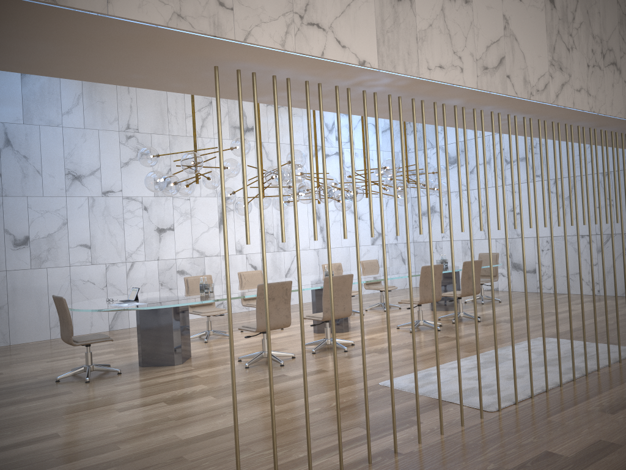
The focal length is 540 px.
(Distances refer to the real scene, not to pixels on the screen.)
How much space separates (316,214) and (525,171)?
16.1 feet

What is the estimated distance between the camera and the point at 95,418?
15.8ft

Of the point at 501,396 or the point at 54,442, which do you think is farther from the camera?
the point at 501,396

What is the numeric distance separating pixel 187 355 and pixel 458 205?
8.94m

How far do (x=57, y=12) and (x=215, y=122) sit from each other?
30.9 feet

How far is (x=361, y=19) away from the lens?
3269 mm

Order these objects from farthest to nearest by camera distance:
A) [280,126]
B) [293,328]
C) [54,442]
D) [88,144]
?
1. [280,126]
2. [88,144]
3. [293,328]
4. [54,442]

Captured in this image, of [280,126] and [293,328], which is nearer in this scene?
[293,328]

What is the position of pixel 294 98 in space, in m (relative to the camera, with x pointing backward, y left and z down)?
(-3.93, 0.13, -0.99)

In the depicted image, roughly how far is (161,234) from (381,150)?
6.53 m

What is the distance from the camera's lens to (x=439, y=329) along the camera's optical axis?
815cm

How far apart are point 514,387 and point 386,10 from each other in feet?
10.4

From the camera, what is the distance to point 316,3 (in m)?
3.06

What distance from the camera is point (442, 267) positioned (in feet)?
27.4

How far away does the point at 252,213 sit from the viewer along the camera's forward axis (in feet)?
39.5

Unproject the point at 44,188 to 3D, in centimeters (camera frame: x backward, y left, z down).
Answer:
(-950, 471, -81)

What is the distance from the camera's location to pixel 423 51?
360cm

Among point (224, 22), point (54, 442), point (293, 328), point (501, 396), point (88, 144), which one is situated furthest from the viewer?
point (88, 144)

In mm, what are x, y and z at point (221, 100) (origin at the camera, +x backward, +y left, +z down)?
(-11682, 1969, -2892)

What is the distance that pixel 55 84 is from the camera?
9.68m

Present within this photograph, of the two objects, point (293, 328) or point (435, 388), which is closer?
point (435, 388)

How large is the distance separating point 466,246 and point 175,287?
728cm

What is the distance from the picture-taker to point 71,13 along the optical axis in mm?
2323
